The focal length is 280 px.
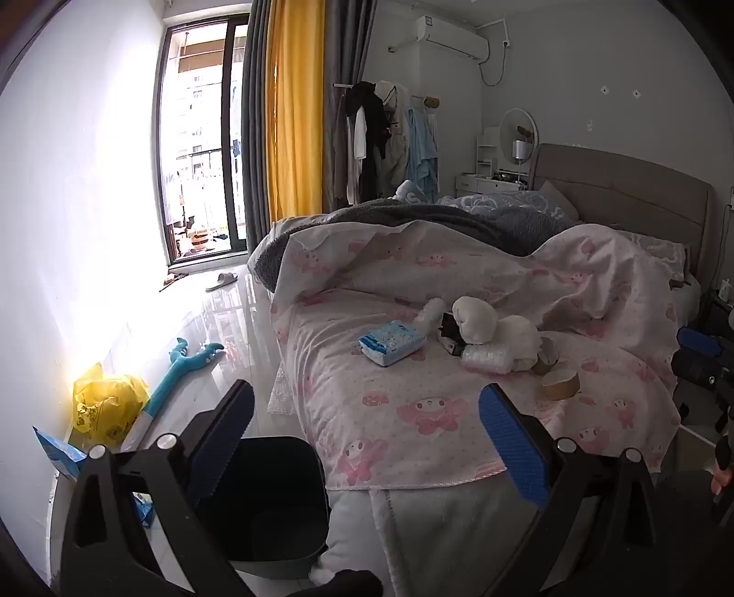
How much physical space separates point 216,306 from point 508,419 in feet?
5.386

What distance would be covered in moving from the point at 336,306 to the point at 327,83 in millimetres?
2041

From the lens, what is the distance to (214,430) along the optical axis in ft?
0.251

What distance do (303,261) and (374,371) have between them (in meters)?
0.251

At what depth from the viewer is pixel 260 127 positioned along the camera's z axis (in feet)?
5.219

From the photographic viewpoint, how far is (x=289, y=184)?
6.131ft

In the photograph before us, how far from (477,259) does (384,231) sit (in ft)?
0.583

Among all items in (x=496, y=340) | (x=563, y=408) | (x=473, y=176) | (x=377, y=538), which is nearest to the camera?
(x=377, y=538)

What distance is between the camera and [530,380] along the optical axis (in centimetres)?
29.3

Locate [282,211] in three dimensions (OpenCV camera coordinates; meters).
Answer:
(-0.612, -0.686, 1.962)

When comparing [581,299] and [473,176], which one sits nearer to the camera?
[581,299]

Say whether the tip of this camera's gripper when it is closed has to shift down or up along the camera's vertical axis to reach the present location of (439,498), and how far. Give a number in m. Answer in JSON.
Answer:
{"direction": "down", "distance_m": 0.125}

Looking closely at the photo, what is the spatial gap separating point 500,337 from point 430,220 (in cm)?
31.8

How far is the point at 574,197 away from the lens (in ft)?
4.928

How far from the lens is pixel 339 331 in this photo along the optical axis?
42.3 centimetres

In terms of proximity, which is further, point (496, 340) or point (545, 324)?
point (545, 324)

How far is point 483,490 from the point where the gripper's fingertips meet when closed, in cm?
16.5

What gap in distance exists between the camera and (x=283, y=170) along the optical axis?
5.978ft

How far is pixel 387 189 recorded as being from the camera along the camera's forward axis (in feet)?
7.169

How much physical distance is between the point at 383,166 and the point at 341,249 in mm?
1843

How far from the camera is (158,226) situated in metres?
1.772

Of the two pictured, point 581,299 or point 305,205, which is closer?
point 581,299

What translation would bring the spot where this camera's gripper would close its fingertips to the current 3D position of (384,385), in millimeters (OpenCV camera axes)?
(23, 56, 175)

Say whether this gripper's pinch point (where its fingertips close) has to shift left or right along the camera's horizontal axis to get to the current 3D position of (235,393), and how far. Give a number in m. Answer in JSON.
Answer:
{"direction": "left", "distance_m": 0.049}

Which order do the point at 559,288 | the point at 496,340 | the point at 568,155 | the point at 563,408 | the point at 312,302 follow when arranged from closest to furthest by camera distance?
the point at 563,408 < the point at 496,340 < the point at 559,288 < the point at 312,302 < the point at 568,155

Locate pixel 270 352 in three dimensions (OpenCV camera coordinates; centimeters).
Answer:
(-38.6, 19.5, 110.3)

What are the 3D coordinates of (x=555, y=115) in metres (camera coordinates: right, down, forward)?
(1.589, -1.576, 1.541)
